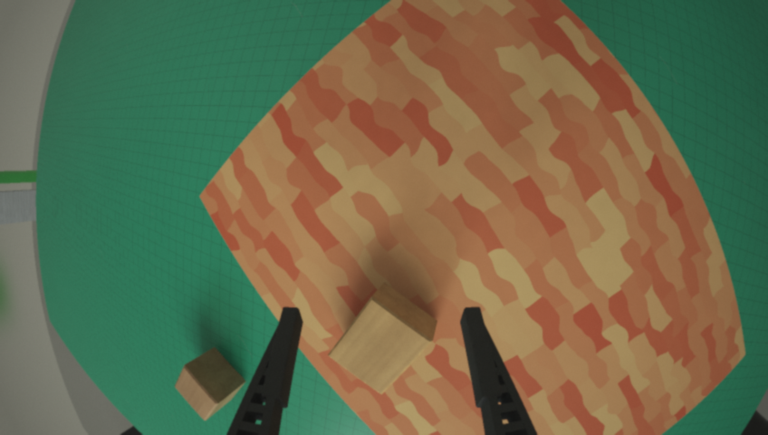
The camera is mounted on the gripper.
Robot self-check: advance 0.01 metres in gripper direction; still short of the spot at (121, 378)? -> yes
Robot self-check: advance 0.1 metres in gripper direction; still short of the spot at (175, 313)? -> no
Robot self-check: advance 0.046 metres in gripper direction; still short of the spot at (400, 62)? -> yes
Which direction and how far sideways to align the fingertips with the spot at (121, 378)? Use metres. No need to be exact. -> 0.35 left
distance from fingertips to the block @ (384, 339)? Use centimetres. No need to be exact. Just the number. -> 3
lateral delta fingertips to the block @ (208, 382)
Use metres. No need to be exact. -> 0.12 left
